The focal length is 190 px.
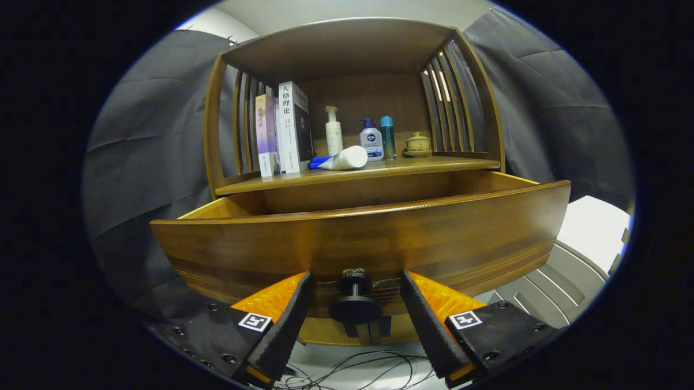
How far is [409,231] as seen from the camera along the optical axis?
0.13 m

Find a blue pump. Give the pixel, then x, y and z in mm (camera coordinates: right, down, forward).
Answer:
[370,140], at (62, -168, 484)

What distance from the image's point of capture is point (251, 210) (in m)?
0.38

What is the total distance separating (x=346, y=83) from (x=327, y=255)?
64.3 centimetres

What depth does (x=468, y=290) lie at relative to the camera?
141mm

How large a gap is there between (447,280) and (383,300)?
2.48 inches

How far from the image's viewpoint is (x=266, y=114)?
15.43 inches

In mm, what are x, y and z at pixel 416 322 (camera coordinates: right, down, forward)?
(42, 91, 86)

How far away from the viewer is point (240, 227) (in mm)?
135

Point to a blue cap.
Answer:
(319, 162)

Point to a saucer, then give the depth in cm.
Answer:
(416, 154), 49.6 cm

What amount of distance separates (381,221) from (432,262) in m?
0.06

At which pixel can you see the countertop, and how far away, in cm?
(389, 168), 27.4 cm

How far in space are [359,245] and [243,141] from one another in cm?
45.4

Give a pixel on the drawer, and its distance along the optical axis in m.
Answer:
(366, 238), 0.131 m

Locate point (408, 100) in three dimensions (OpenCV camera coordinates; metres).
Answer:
(0.201, -0.370, 0.543)

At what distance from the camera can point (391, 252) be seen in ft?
0.44

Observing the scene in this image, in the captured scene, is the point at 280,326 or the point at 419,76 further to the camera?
the point at 419,76

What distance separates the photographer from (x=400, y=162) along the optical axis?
1.160ft

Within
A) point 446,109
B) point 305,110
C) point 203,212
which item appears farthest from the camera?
point 305,110

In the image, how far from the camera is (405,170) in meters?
0.27

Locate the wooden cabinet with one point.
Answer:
(354, 53)

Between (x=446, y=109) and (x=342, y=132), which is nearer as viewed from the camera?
(x=446, y=109)
